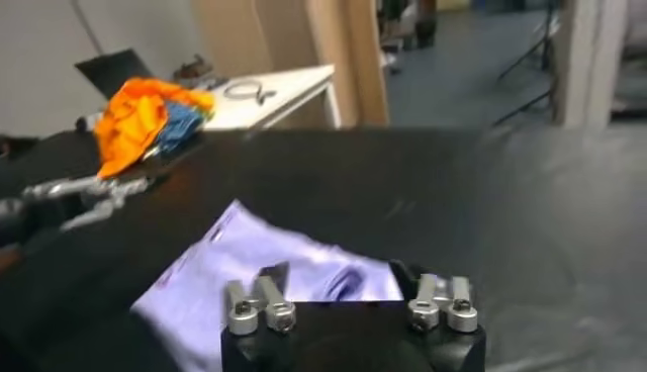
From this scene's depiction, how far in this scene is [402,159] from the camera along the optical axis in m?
0.542

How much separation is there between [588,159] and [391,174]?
0.254 metres

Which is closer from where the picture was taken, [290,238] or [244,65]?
[290,238]

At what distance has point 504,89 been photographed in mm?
2713

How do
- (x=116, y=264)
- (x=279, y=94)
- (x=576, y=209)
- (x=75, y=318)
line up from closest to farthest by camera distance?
(x=576, y=209) → (x=75, y=318) → (x=116, y=264) → (x=279, y=94)

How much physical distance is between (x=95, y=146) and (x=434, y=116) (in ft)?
7.417

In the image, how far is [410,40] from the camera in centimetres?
488.3

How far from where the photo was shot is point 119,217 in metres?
0.625

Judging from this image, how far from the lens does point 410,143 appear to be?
0.581 metres

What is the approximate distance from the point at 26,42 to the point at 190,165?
3.012 metres

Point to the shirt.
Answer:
(237, 254)

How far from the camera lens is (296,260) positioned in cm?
36.9

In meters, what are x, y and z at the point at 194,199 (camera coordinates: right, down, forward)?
(-0.241, 0.014, 0.612)

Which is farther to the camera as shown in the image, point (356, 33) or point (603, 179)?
point (356, 33)

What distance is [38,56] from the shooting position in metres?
2.706

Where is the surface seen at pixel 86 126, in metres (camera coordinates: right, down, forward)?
(-0.990, -0.269, 1.365)

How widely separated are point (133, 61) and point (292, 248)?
1360 millimetres

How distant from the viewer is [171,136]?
2.890 ft
